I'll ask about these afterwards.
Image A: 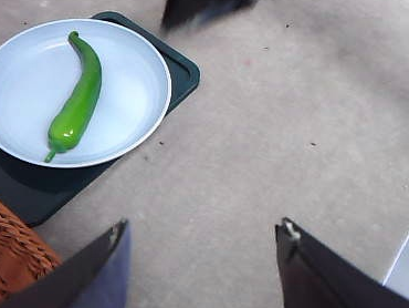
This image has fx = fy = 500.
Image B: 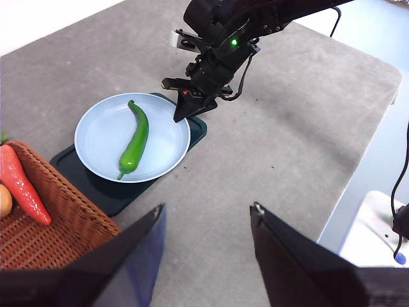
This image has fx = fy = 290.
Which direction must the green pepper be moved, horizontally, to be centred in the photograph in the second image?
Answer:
Right
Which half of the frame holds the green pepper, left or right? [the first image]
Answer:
Left
